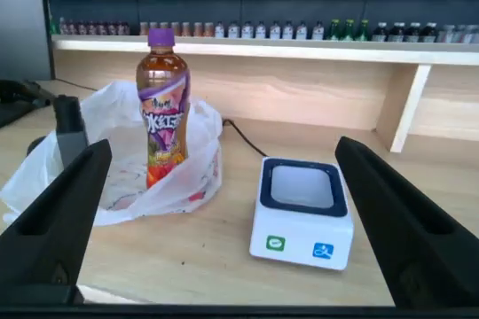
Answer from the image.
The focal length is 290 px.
I need the width of the scanner.
Around 9.3 cm.
Please determine how far apart the scanner and the drink bottle are.
Around 19.0 cm.
What depth would a depth sensor at the camera report for the bag?
Around 47.3 cm.
